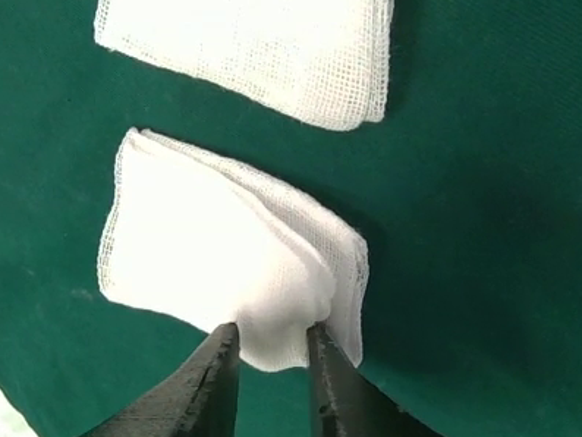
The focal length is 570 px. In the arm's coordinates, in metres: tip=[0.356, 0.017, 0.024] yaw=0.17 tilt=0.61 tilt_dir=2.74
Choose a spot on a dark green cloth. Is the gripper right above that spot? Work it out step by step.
Dark green cloth: pixel (554, 192)
Spot straight below the gripper: (274, 332)
Error right in the image ≈ 0.057 m
Error up in the image ≈ 0.051 m
Image right, in the arm's axes = (cos(yaw), sin(yaw)) = (cos(0.17), sin(0.17)) = (0.986, 0.169)
Image up, in the arm's axes = (-sin(yaw), cos(yaw)) = (-0.169, 0.986)
Move = error right * image right + error up * image up = 0.057 * (0.986, 0.169) + 0.051 * (-0.169, 0.986) = (0.048, 0.060) m
Target = tip + move = (0.356, 0.017) + (0.048, 0.060) = (0.404, 0.077) m
Length of the move = sqrt(0.048^2 + 0.060^2) = 0.077 m
Lined up (within 0.02 m)? 0.077 >= 0.02, so no
